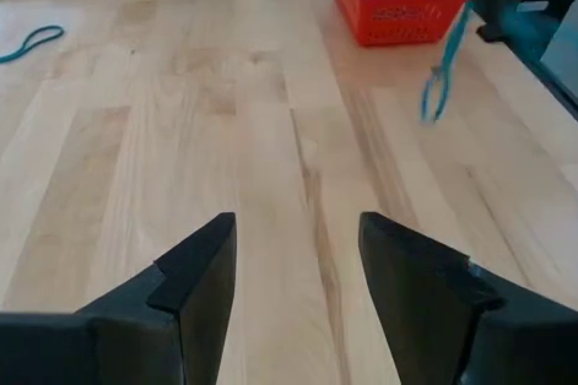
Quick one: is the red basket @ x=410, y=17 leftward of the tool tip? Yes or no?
no
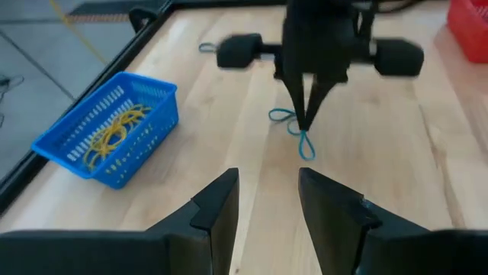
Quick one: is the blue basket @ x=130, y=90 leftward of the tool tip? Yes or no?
yes
